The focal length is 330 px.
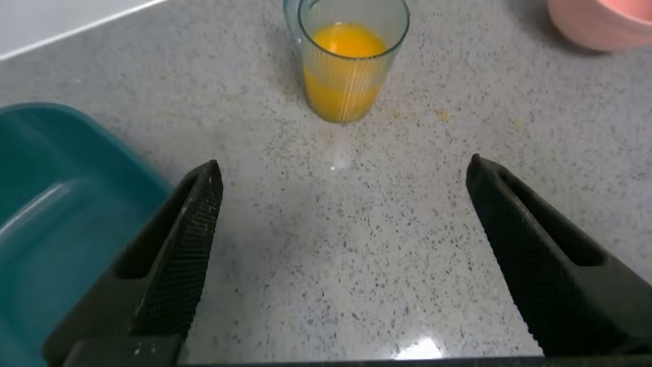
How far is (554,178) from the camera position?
1.058 feet

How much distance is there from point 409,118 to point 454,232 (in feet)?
0.398

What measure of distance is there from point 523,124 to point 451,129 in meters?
0.078

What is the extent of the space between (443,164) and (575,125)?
0.507 ft

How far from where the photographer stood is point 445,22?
0.378 metres

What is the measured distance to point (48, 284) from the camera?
0.895 ft

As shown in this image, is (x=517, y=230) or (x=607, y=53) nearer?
(x=517, y=230)

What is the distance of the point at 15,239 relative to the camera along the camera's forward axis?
0.915 feet

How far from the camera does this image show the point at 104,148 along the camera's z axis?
0.819ft

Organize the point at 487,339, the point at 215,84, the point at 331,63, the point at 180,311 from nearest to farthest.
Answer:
the point at 180,311 → the point at 331,63 → the point at 487,339 → the point at 215,84

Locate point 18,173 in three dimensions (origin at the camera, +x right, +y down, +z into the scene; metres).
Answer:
(-0.244, -0.007, 0.265)

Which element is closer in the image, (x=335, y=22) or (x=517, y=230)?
(x=517, y=230)

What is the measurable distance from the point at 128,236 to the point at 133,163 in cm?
9.0

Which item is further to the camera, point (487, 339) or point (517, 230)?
point (487, 339)

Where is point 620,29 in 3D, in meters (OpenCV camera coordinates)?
(0.291, -0.148, 0.315)

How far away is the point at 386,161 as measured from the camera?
0.321m

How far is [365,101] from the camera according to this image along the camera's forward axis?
293 millimetres

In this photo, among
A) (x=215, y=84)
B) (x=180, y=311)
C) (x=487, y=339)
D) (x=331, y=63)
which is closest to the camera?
(x=180, y=311)

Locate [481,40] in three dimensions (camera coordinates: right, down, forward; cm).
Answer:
(18.4, -16.2, 37.2)

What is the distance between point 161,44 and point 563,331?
403 mm

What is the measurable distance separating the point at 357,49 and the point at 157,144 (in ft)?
0.680

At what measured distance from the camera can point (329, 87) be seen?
0.268 m

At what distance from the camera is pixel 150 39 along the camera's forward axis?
13.95 inches
